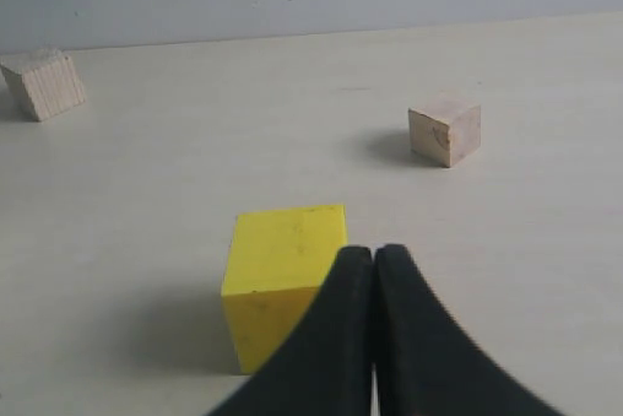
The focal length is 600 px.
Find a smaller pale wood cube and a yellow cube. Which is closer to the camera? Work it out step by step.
Smaller pale wood cube: at (42, 79), depth: about 56.6 cm
Yellow cube: at (285, 249), depth: about 31.0 cm
Depths: 31.0 < 56.6
Closer to the camera: yellow cube
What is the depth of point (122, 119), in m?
0.57
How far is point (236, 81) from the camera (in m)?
0.61
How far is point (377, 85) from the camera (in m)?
0.58
